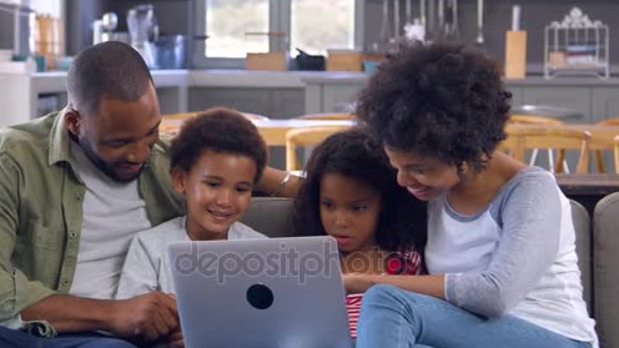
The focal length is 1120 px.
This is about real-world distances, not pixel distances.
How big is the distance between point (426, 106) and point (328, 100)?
168 inches

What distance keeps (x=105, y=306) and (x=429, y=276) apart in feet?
1.87

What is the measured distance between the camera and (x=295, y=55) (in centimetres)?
797

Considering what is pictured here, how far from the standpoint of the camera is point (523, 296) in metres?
1.87

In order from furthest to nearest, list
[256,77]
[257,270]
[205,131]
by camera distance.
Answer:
[256,77], [205,131], [257,270]

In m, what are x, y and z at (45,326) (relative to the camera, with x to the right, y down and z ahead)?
(-0.46, 0.26, 1.95)

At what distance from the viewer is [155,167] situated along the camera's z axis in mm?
2227

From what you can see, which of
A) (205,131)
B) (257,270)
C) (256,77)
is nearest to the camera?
(257,270)

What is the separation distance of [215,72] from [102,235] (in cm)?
534

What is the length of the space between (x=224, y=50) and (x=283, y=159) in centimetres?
147

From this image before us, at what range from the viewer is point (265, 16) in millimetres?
8070

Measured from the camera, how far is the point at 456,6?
766 centimetres

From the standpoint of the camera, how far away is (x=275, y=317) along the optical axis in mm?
1887

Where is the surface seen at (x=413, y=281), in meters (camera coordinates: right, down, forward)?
(0.18, 0.18, 1.91)

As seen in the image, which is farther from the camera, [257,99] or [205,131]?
[257,99]

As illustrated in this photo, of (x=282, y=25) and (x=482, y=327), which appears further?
(x=282, y=25)

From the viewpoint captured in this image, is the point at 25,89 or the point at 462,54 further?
the point at 25,89

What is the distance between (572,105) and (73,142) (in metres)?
4.54

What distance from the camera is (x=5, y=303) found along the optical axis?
1.93m

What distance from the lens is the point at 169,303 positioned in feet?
6.50

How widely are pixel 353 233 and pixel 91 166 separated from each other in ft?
1.72

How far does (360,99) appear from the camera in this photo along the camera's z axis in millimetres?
2000

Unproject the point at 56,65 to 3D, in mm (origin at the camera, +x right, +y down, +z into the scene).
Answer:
(-1322, -568, 5870)
